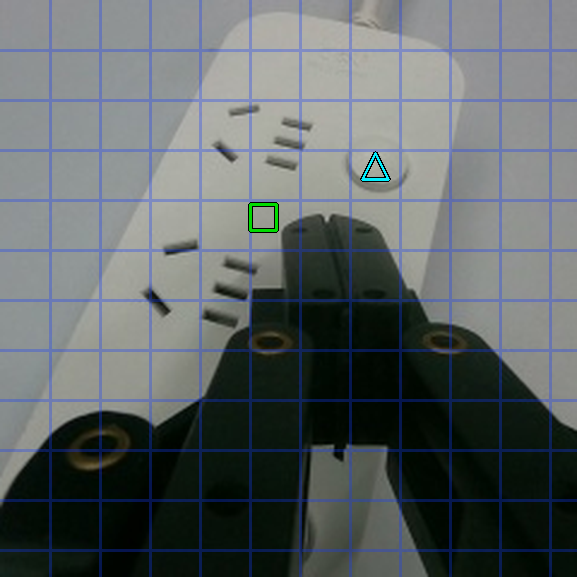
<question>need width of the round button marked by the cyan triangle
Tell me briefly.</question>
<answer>About 15 mm.</answer>
